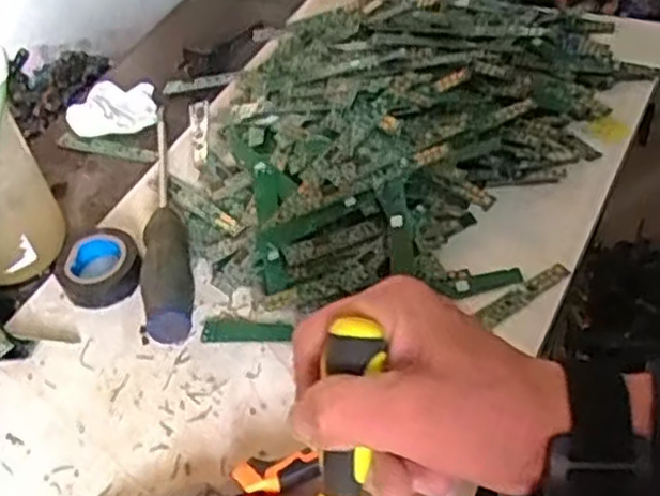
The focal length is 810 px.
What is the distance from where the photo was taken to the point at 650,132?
41.62 inches

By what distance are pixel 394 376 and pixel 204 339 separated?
192mm

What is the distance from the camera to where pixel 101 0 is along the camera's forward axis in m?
1.236

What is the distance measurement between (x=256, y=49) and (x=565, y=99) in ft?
0.825

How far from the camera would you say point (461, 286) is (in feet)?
1.510

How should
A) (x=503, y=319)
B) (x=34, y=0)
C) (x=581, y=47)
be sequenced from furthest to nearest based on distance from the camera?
(x=34, y=0) → (x=581, y=47) → (x=503, y=319)

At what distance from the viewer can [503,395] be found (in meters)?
0.289

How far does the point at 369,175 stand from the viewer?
1.591ft

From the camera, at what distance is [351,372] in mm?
295

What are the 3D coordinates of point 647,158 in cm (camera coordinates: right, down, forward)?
(39.7, -11.2, 104.1)

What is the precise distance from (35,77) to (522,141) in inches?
37.93

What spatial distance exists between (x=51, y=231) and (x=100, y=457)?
0.560ft

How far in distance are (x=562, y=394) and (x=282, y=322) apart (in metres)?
0.195

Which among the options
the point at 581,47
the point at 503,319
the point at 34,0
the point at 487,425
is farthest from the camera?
the point at 34,0

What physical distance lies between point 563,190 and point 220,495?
277 millimetres

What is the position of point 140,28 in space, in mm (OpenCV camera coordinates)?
(-296, -343, 1265)

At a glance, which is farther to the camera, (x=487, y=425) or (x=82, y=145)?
(x=82, y=145)

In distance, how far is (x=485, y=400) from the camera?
0.286 meters

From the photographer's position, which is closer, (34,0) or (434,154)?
(434,154)

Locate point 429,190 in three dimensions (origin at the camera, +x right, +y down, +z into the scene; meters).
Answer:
(0.059, -0.034, 0.488)

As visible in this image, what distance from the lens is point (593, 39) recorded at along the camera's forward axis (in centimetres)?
58.1

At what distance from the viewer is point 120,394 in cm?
43.7

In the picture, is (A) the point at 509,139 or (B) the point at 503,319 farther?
(A) the point at 509,139
